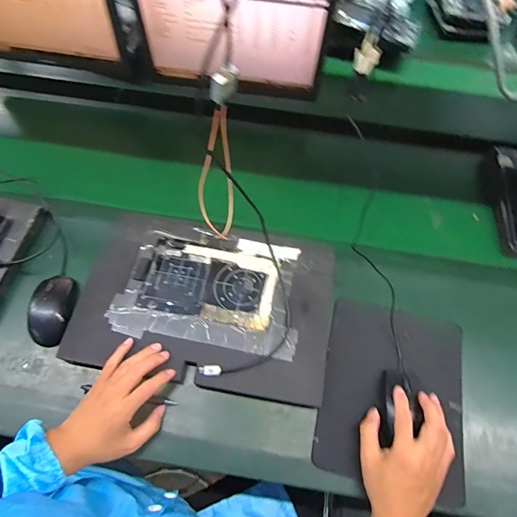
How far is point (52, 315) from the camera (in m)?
0.538
